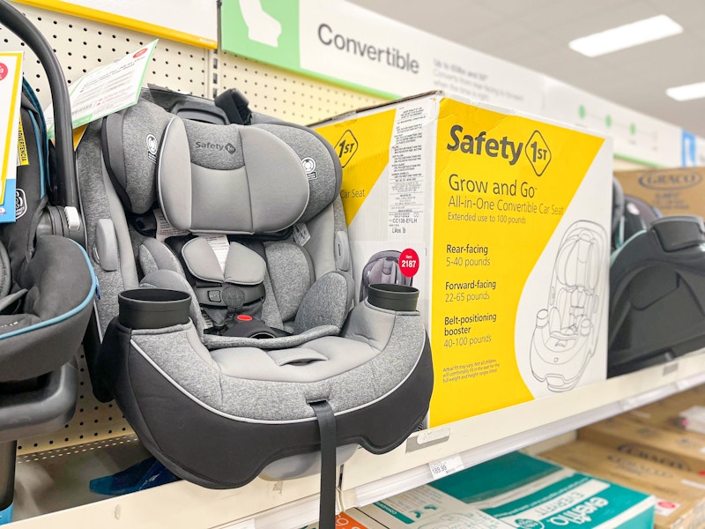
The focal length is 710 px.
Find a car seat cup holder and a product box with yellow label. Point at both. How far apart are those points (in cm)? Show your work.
Car seat cup holder: at (153, 308), depth ≈ 97.1 cm
Product box with yellow label: at (485, 241), depth ≈ 139.0 cm
Difference in the image plane ≈ 54.1 cm
Depth difference = 139.0 - 97.1 = 41.9 cm
Straight-line distance = √(difference in the image plane² + depth difference²) = √(54.1² + 41.9²) = 68.4 cm
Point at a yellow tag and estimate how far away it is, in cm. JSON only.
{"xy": [21, 146], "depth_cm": 109.9}
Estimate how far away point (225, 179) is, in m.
1.326
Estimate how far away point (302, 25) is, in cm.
176.7
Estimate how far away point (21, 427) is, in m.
0.876
